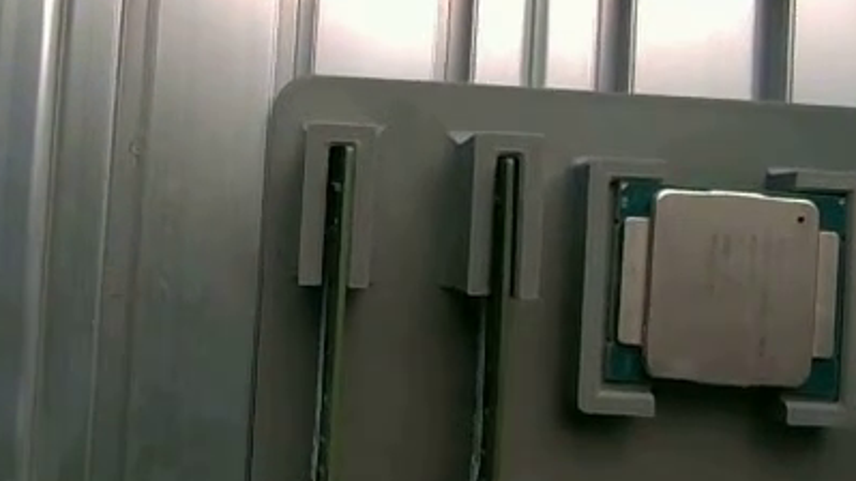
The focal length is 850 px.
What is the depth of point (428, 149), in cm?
20.5
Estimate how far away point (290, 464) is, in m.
0.204
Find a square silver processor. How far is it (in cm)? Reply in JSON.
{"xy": [734, 254], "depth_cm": 18.8}
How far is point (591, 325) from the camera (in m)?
0.191
